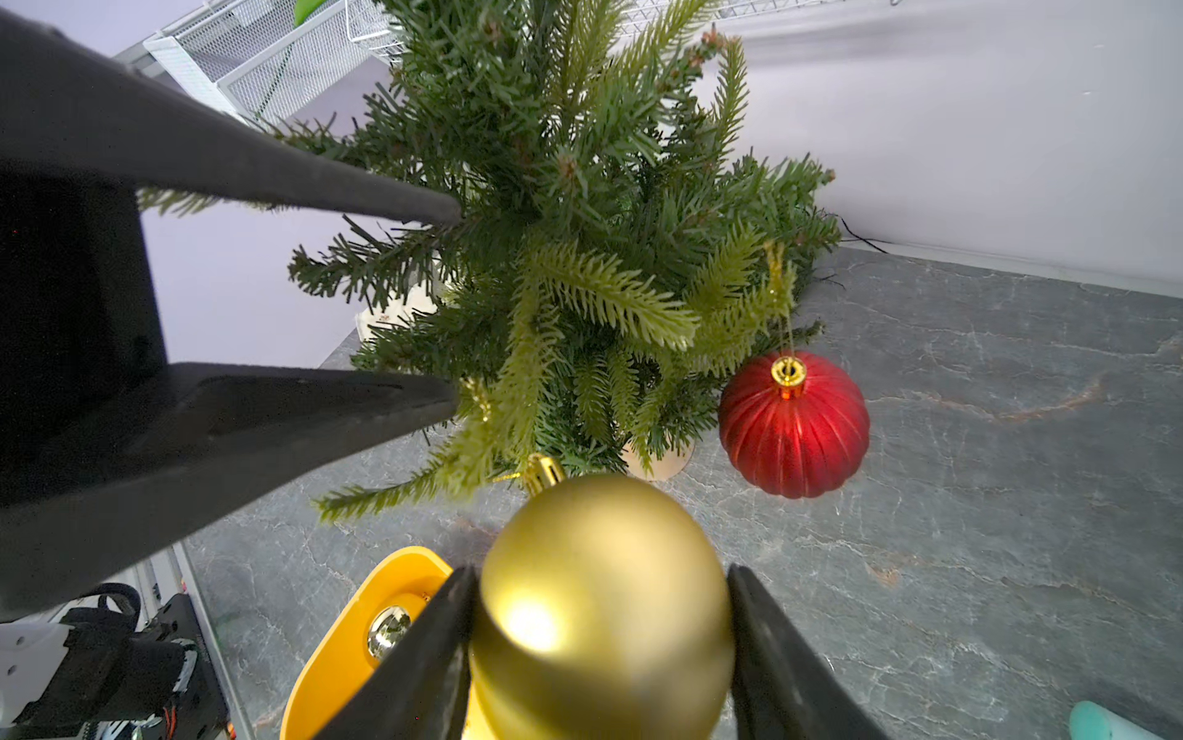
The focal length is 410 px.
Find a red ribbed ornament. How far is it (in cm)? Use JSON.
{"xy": [794, 427], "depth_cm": 14.9}
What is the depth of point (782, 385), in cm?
14.7
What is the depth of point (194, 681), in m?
0.44
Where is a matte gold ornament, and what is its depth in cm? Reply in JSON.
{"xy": [600, 615], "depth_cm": 7.1}
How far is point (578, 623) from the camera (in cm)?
7.1
